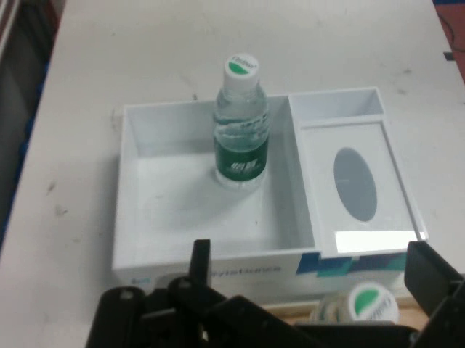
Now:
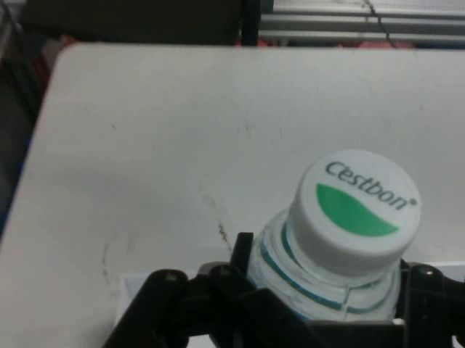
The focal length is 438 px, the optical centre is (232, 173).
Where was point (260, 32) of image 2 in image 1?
out of view
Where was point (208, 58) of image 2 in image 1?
out of view
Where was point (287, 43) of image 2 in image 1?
out of view
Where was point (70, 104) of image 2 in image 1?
[81, 20]
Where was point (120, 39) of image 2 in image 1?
out of view
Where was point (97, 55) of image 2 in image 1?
out of view
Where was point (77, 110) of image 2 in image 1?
[86, 24]
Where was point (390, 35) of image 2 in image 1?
out of view
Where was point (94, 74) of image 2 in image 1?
out of view
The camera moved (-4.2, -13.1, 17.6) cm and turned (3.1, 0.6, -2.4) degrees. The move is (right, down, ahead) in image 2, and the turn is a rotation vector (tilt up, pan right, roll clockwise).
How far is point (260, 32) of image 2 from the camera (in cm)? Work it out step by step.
In image 1: out of view, so can't triangulate
Estimated depth ≈ 64.6 cm
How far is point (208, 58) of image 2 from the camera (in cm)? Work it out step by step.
In image 1: out of view, so can't triangulate
Estimated depth ≈ 58.4 cm
